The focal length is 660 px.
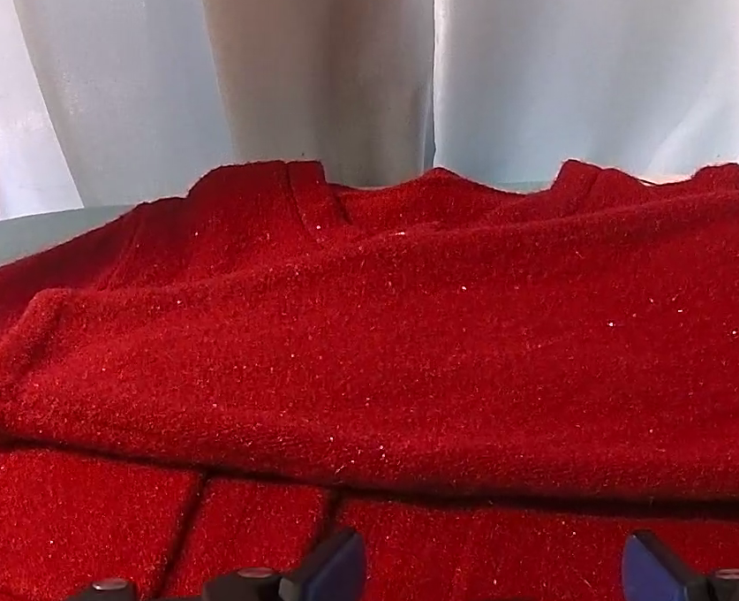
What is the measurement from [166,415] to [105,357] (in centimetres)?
6.4

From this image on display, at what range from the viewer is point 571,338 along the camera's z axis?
24.5 cm

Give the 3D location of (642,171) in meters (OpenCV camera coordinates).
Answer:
(0.193, -0.098, 0.442)

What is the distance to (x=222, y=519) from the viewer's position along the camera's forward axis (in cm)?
22.0

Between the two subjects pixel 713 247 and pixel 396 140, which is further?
pixel 396 140

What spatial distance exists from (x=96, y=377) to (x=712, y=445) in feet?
0.794

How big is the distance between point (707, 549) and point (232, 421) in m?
0.166

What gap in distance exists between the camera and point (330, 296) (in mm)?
291

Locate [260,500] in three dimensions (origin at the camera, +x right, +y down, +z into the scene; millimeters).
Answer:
(-40, 69, 223)

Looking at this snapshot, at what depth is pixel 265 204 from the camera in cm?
39.8

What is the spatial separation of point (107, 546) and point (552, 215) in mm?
268

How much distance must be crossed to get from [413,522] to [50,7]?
49.0 cm

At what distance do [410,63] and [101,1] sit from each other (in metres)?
0.246

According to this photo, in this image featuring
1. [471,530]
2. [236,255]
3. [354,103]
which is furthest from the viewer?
[354,103]

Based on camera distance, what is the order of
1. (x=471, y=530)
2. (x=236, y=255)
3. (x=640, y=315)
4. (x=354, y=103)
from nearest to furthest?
(x=471, y=530) < (x=640, y=315) < (x=236, y=255) < (x=354, y=103)

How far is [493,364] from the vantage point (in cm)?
24.2

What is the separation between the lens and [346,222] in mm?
380

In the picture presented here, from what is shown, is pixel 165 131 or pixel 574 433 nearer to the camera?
pixel 574 433

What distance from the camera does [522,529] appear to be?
18.9cm

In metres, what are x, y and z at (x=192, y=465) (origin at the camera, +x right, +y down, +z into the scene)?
(-0.070, 0.061, 0.242)

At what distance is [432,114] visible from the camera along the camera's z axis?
1.492 ft

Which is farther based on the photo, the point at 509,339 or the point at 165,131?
the point at 165,131

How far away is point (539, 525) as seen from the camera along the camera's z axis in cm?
18.9
